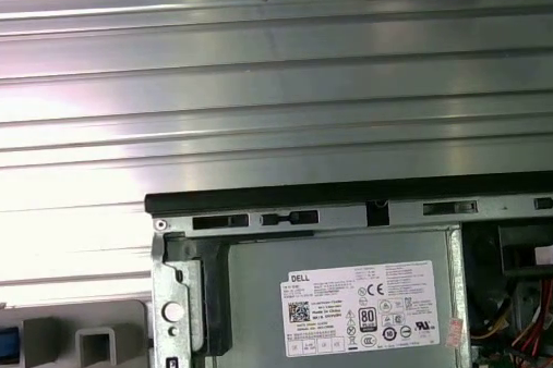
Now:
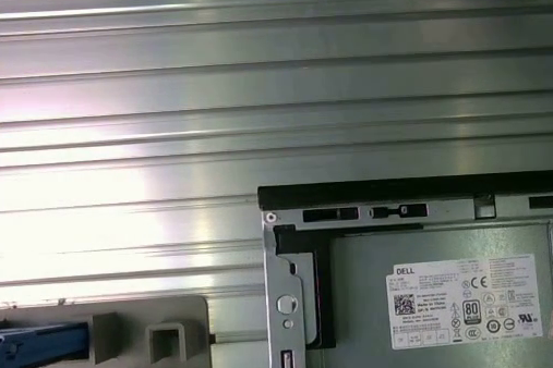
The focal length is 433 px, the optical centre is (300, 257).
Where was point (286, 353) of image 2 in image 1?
[171, 360]
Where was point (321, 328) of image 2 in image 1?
[209, 335]
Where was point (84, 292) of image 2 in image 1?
[26, 296]
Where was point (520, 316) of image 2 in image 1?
[417, 323]
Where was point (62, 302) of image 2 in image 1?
[3, 306]
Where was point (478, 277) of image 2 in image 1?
[374, 284]
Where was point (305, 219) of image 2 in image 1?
[195, 226]
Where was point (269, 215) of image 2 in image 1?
[159, 222]
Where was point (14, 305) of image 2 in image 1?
out of view
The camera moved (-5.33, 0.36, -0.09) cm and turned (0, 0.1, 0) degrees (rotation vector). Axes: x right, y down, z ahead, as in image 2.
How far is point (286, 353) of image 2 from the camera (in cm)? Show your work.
In image 1: (171, 360)
Lens distortion: small
Corrected for the turn = (171, 360) rotated by (0, -0.1, 0) degrees = (170, 360)
Shift in x = 170 - 286 = -116 px
Pixels from centre = 170 - 300 = -130 px
Depth = (focal length * move right - pixels from centre * move ahead) / shift = (433 * (-5.33) - (-130) * (-0.09)) / (-116) = (-2307.89 - 11.7) / (-116) = -2319.59 / (-116) = 20.0 cm
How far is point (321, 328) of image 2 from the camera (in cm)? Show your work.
In image 1: (209, 335)
Lens distortion: small
Corrected for the turn = (209, 335) rotated by (0, -0.1, 0) degrees = (208, 335)
Shift in x = 208 - 321 = -113 px
Pixels from centre = 208 - 300 = -92 px
Depth = (focal length * move right - pixels from centre * move ahead) / shift = (433 * (-5.33) - (-92) * (-0.09)) / (-113) = (-2307.89 - 8.28) / (-113) = -2316.17 / (-113) = 20.5 cm
